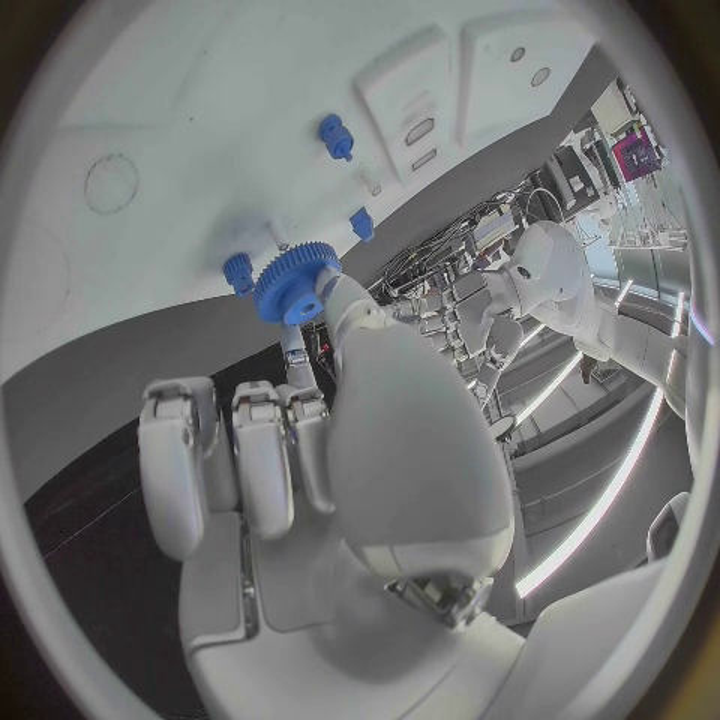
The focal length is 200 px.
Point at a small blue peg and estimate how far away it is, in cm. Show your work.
Position in the image: (239, 270)
Edge pixels: (238, 254), (238, 294)
Size in pixels = 294 - 254 = 40 px
Physical size ≈ 2.4 cm
Depth = focal length · physical size / size in pixels = 200 · 2.4 / 40 = 12.0 cm
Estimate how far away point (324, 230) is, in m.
0.177
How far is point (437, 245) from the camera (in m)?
0.509
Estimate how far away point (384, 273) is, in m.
0.558
